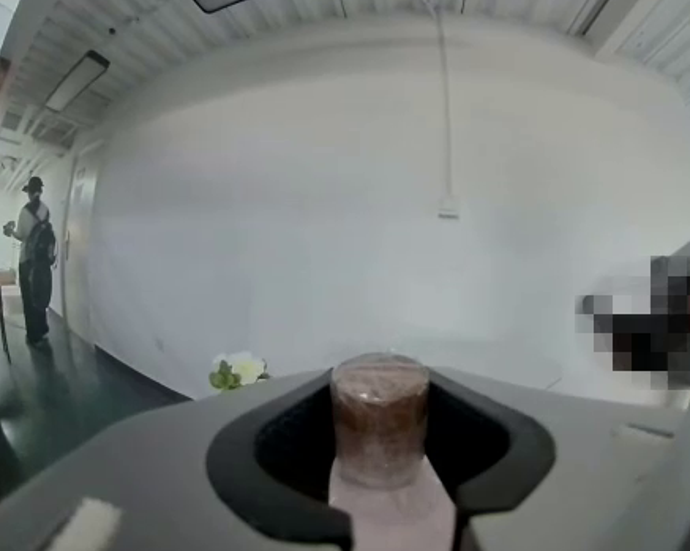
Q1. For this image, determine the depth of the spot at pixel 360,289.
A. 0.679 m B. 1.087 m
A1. B

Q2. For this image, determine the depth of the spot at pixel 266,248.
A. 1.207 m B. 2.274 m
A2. A

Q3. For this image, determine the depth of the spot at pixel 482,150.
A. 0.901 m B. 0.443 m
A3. A

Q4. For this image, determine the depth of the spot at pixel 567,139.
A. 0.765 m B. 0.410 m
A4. A

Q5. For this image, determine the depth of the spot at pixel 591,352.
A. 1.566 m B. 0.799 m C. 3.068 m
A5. B

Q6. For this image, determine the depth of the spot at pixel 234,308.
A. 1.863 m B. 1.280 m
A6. B

